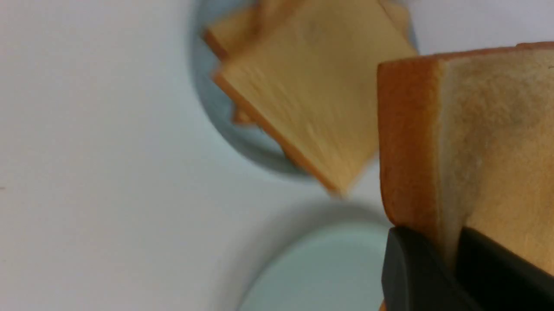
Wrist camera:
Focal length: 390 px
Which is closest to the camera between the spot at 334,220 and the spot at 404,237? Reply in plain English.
The spot at 404,237, it seems.

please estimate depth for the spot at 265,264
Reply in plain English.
Close to 26.5 cm.

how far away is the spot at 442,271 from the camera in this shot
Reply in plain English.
It's 9.4 cm away.

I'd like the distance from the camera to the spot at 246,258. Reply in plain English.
That's 25.8 cm.

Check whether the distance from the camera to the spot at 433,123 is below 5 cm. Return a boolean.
false

